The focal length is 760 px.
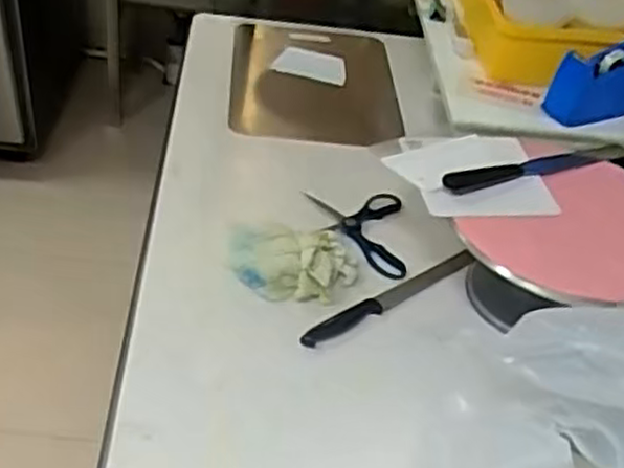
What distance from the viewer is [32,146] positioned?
2.484 meters

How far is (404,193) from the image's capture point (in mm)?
1166

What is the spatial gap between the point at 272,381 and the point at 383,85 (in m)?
0.733

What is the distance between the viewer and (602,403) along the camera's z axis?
23.85 inches

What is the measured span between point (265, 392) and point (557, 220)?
0.446 m

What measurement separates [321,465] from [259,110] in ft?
2.539

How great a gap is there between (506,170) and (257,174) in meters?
0.373

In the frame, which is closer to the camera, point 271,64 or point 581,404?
point 581,404

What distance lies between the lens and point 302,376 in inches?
34.19

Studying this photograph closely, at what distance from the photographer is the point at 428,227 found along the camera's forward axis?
1.127 m

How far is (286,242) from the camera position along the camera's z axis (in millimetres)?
989

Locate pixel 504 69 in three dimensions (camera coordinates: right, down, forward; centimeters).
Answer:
(28.2, -24.1, 117.2)

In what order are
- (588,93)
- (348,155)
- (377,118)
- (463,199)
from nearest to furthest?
(463,199)
(588,93)
(348,155)
(377,118)

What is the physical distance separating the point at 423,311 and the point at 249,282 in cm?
22.4

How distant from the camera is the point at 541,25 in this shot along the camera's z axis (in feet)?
3.716

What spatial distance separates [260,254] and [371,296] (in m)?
0.152

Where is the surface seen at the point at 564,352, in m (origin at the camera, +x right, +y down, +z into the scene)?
(0.194, 0.091, 0.597)

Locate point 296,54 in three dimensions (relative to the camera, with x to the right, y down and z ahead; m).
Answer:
(-0.031, -0.348, 1.522)

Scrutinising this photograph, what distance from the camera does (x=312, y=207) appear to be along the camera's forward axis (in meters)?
1.127

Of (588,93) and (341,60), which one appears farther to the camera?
(341,60)

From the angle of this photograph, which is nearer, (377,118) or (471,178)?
(471,178)

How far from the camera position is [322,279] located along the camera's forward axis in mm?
953

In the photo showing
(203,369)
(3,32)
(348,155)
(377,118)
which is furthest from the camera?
(3,32)
